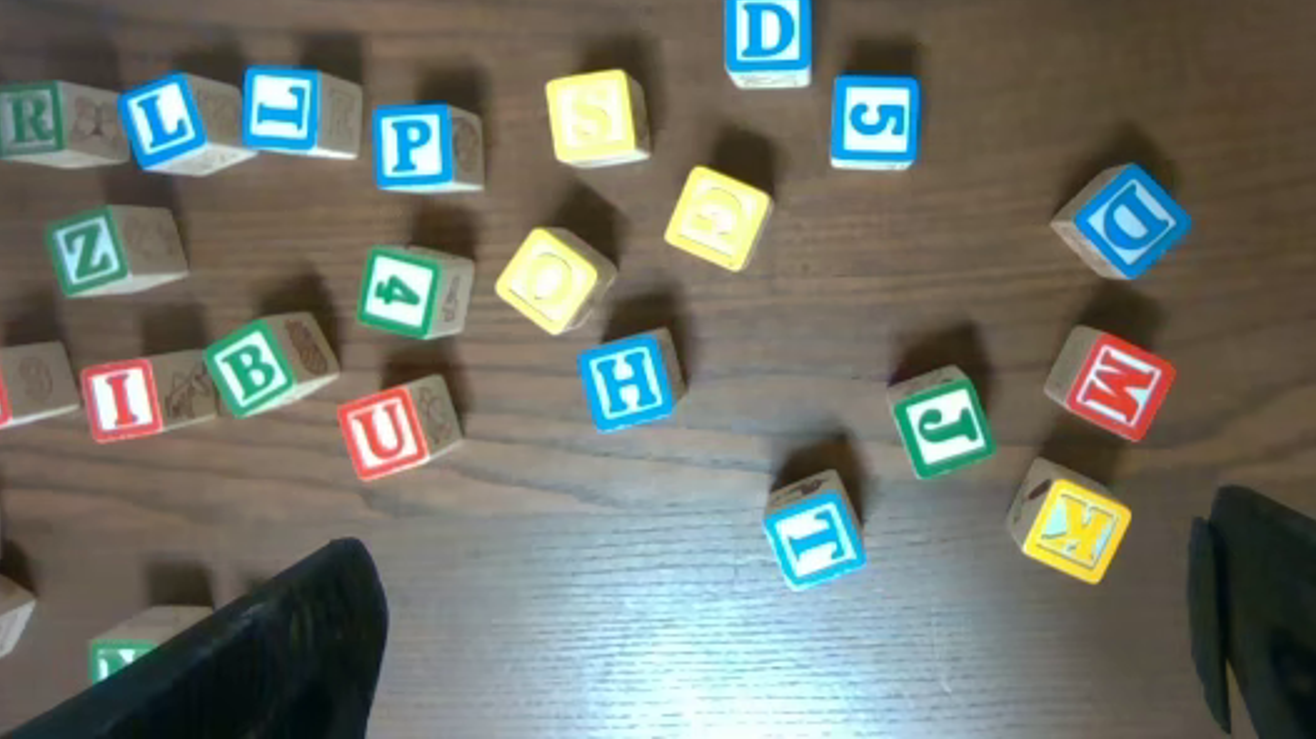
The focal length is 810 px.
Input: The block @ column 1124, row 223 is the destination. Which way should the yellow cube @ column 725, row 210 be pushed: left or right?
(A) right
(B) left
Output: A
Input: Is the yellow cube @ column 725, row 210 too wide to fit between the fingers when they open to 6 centimeters?
(A) Yes
(B) No
Output: B
Input: Is the block @ column 1124, row 223 narrow enough to be grasped by fingers that can open only to 9 centimeters?
(A) Yes
(B) No
Output: A
